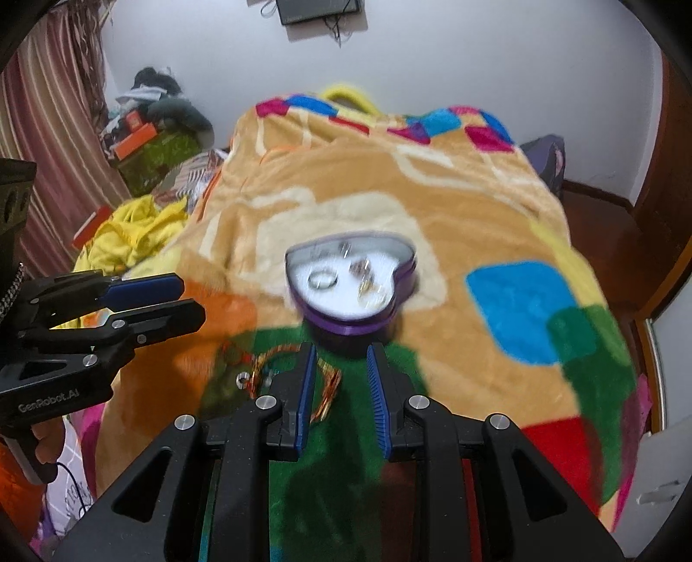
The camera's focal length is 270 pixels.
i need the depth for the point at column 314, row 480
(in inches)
4.6 in.
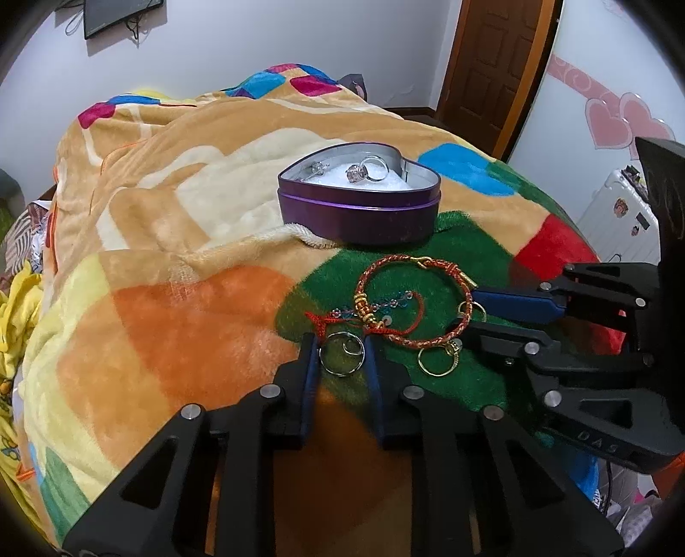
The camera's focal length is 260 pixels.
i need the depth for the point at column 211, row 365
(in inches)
3.3 in.
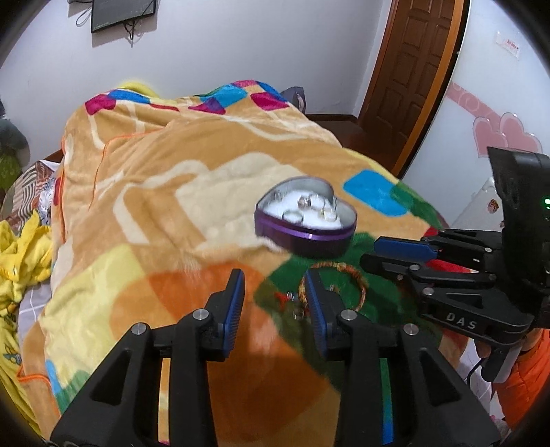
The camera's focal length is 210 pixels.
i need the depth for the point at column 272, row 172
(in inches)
11.5 in.
